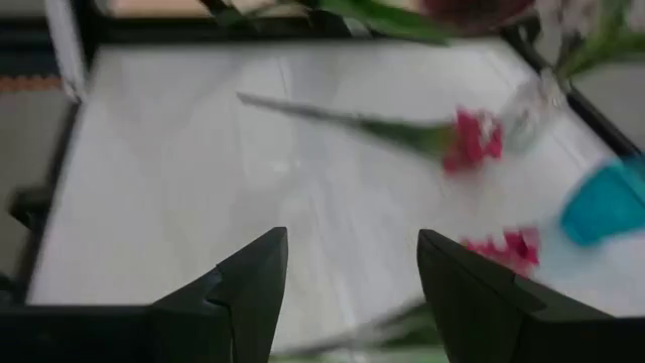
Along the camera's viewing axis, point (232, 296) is 6 cm out.
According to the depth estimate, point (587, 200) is 34 cm from the camera.
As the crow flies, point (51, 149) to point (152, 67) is 18 cm.
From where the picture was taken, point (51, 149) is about 36 cm away.
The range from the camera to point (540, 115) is 40 cm.
